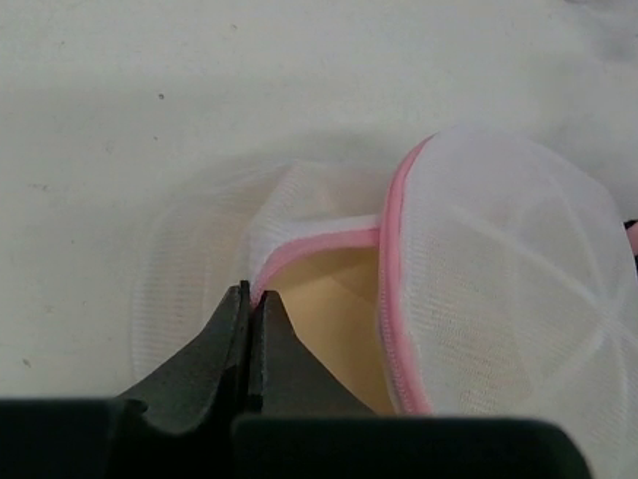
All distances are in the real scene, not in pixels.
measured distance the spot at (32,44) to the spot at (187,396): 24cm
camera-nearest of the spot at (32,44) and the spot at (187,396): The spot at (187,396)
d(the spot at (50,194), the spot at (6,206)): 2cm
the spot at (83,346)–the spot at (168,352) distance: 4cm
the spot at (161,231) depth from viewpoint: 27cm
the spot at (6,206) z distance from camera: 24cm
